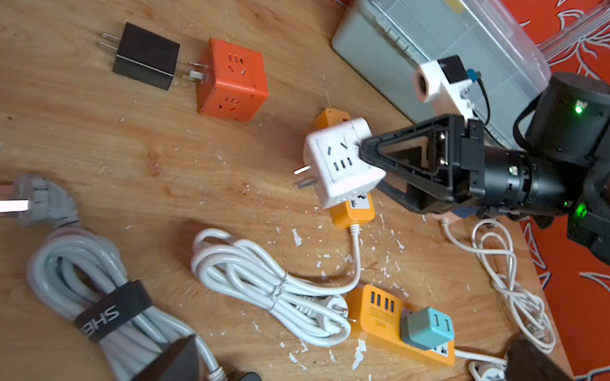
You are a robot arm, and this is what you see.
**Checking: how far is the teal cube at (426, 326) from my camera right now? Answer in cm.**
34.7 cm

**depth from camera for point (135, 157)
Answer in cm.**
32.9 cm

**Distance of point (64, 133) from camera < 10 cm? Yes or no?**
no

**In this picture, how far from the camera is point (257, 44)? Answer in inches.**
18.7 in

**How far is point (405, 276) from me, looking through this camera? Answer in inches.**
18.1 in

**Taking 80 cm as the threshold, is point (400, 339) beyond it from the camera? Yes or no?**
no

